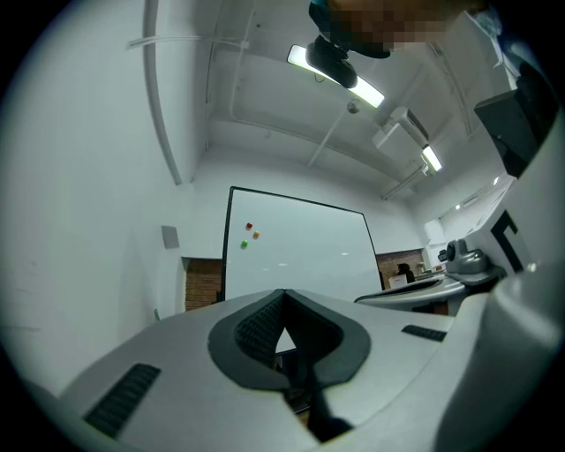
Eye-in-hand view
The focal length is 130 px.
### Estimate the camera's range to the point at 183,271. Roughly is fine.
1.1 m

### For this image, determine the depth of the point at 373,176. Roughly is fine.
2.6 m

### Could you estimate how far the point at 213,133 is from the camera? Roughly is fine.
1.6 m

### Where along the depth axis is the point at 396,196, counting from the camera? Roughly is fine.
3.3 m

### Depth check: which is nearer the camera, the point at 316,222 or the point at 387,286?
The point at 316,222

